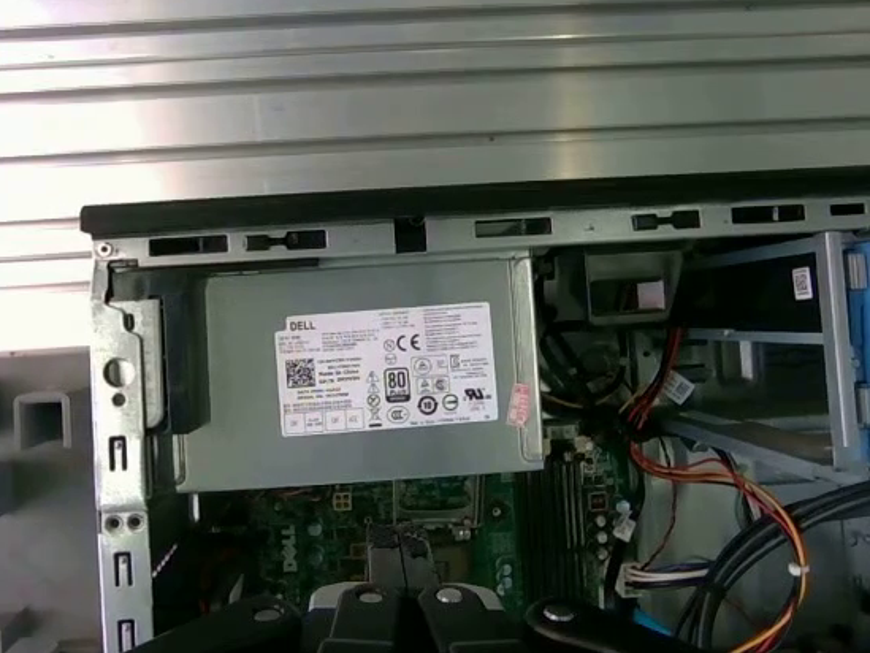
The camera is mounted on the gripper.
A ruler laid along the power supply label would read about 0.08 m.
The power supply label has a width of 0.04 m.
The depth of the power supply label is 0.22 m.
